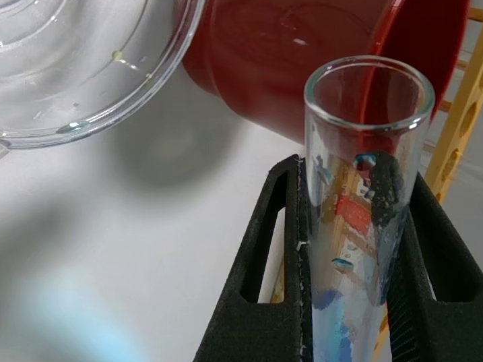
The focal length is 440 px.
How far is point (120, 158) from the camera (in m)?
0.174
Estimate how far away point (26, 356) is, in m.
0.173
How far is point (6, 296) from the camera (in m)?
0.156
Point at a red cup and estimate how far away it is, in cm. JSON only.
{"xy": [318, 0], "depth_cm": 12.8}
